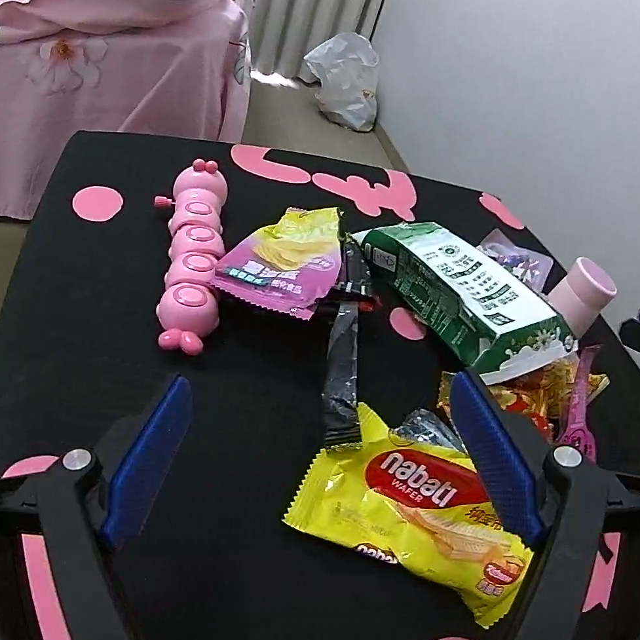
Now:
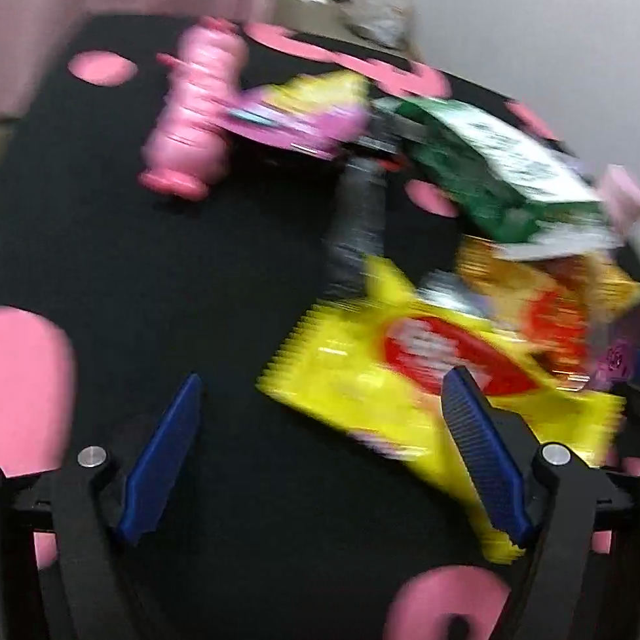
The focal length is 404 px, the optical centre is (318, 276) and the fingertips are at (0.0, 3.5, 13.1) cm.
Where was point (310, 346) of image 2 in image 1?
[314, 484]
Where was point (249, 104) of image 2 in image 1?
[241, 259]
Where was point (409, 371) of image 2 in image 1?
[399, 493]
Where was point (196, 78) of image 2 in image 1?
[191, 229]
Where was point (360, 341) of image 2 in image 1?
[355, 472]
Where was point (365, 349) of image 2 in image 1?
[360, 478]
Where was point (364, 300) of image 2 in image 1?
[359, 443]
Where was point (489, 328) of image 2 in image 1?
[463, 454]
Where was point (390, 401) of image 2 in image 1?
[384, 519]
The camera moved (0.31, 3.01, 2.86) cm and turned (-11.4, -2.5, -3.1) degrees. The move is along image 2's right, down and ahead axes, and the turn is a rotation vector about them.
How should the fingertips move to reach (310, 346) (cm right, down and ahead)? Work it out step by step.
Same point in image 1: (314, 484)
Lens distortion: too large to triangulate
Depth by eye ≈ 13.9 cm
Right of the camera = (x - centre x) * depth / focal length = (310 - 318) * 13.9 / 404 = -0.3 cm
Down from the camera = (y - centre y) * depth / focal length = (346 - 276) * 13.9 / 404 = 2.4 cm
Offset = (right, down, depth) - fingertips = (-0.3, 2.4, 13.9) - (0.0, 3.5, 13.1) = (-0.3, -1.1, 0.8) cm
Between the fingers? maybe
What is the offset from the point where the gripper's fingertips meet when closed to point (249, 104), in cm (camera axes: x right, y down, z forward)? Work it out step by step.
Same point in image 1: (241, 259)
Lens distortion: too large to triangulate
Depth by eye ≈ 18.6 cm
Right of the camera ≈ -3.4 cm
Down from the camera ≈ -8.6 cm
Offset = (right, down, depth) - fingertips = (-3.4, -8.6, 18.6) - (0.0, 3.5, 13.1) = (-3.4, -12.1, 5.5) cm
Between the fingers? no
